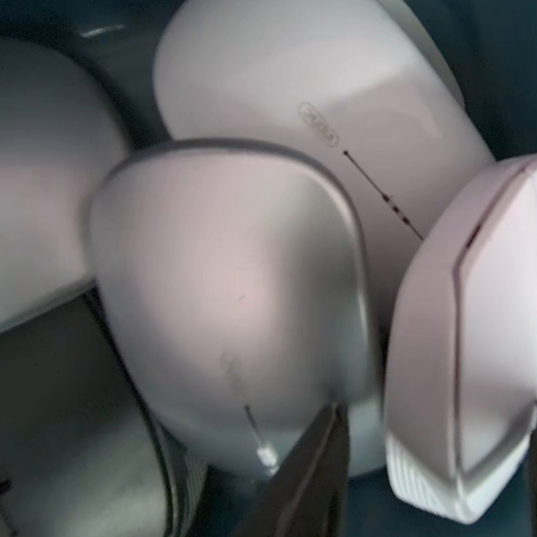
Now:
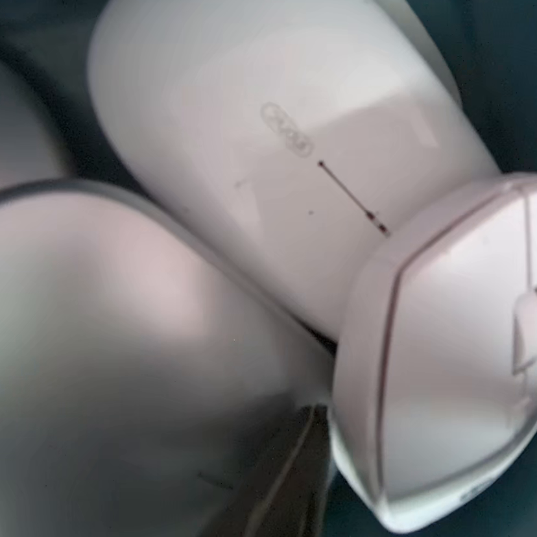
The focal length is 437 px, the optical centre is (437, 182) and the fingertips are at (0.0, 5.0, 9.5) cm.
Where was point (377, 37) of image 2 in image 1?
[392, 47]
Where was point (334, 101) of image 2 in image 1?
[357, 100]
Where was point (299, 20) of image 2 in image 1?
[329, 34]
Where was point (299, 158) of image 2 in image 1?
[327, 148]
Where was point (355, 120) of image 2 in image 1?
[373, 116]
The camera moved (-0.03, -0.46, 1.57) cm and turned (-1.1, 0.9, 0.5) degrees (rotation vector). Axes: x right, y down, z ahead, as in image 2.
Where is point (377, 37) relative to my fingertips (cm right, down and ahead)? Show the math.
Match in image 1: (392, 47)
Lens distortion: small
With the camera's turn undone = (392, 47) rotated by (1.1, -0.9, -0.5) degrees = (384, 38)
Shift in x = 384 − 377 = 7 px, too small to triangulate
Depth ≈ 8.2 cm
Right of the camera ≈ -1.1 cm
Down from the camera ≈ -2.5 cm
From the fingertips = (right, down, depth) − fingertips = (-1.1, -2.5, 8.2) − (0.0, 5.0, 9.5) = (-1.1, -7.5, -1.3) cm
Between the fingers? no
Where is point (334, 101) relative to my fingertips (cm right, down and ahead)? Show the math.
Match in image 1: (357, 100)
Lens distortion: small
With the camera's turn undone = (357, 100) rotated by (1.1, -0.9, -0.5) degrees = (349, 92)
Shift in x = 349 − 334 = 15 px
Pixels from centre = 349 − 437 = -88 px
Depth = (focal length × move right − pixels from centre × move ahead) ÷ shift = (437 × (-0.03) − (-88) × 1.57) ÷ 15 = (-13.11 − (-138.16)) ÷ 15 = 125.05 ÷ 15 = 8.3 cm
Right of the camera = (x − centre x) × depth ÷ focal length = (334 − 437) × 8.3 ÷ 437 = -2.0 cm
Down from the camera = (y − centre y) × depth ÷ focal length = (101 − 182) × 8.3 ÷ 437 = -1.5 cm
From the fingertips = (right, down, depth) − fingertips = (-2.0, -1.5, 8.3) − (0.0, 5.0, 9.5) = (-2.0, -6.5, -1.2) cm
Between the fingers? no
